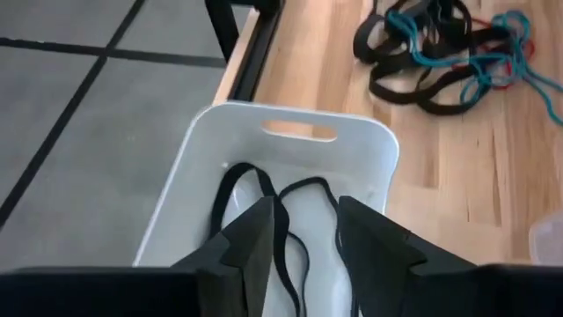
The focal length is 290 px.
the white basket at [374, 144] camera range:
19.3 cm
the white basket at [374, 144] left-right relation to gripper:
right
